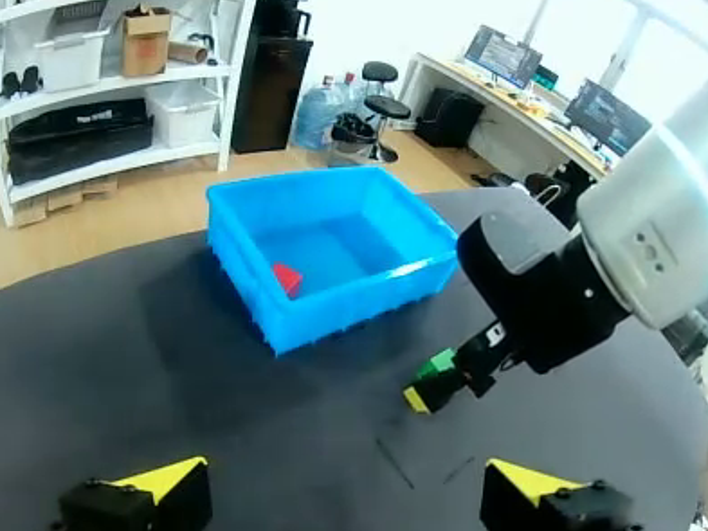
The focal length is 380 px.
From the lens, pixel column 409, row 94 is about 266.9 centimetres away.
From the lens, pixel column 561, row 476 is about 29.5 centimetres away.
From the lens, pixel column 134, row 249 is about 35.4 centimetres away.
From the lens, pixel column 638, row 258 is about 15.0 centimetres away.
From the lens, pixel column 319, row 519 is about 21.6 centimetres away.
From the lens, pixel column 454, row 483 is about 26.6 centimetres away.
